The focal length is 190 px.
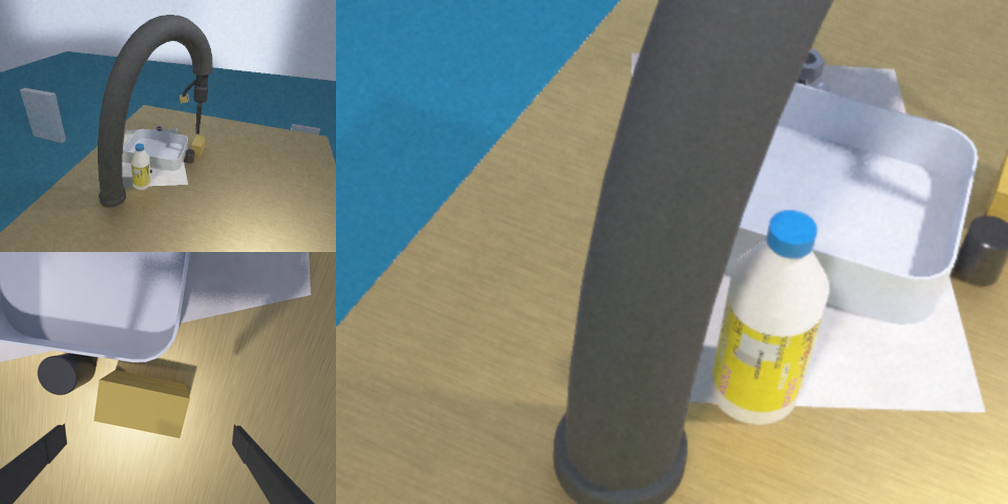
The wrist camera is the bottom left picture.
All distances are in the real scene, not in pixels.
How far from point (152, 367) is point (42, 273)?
0.150m

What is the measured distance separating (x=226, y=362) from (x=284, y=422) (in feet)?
0.351

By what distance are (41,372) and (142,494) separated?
202 mm

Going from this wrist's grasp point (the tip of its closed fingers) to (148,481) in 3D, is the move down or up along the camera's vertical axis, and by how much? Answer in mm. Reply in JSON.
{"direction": "down", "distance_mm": 104}

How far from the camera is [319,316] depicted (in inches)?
8.09

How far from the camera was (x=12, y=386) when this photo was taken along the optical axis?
0.227m

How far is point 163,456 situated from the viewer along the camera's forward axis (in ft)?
0.806

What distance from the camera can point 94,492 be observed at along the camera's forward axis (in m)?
0.260

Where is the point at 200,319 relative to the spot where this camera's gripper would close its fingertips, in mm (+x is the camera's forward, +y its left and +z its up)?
(86, -47, 100)

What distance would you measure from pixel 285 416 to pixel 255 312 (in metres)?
0.132

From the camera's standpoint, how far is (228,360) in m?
0.217

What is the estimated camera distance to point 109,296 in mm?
200

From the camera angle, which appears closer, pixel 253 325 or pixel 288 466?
pixel 253 325

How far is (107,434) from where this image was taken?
240 millimetres

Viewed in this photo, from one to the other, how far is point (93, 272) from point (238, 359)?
7.15 inches

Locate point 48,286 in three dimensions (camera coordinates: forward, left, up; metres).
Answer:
(0.199, 0.126, 0.096)

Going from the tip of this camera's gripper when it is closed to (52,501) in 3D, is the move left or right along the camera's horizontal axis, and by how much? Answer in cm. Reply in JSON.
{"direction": "left", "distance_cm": 15.0}

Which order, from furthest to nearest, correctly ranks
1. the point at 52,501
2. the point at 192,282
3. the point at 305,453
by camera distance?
the point at 52,501, the point at 305,453, the point at 192,282

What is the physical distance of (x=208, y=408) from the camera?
0.230 m

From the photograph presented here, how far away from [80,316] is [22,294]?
0.063m

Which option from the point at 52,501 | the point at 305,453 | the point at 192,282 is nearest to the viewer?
the point at 192,282

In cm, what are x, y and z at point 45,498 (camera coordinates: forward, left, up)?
(26.3, 17.1, -16.8)

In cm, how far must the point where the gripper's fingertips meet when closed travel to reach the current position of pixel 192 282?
16.2

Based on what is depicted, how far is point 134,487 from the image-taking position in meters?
0.257

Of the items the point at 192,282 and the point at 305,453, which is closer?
the point at 192,282

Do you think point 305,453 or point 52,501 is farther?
point 52,501

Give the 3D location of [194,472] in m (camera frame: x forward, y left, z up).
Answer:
(0.251, -0.035, -0.125)
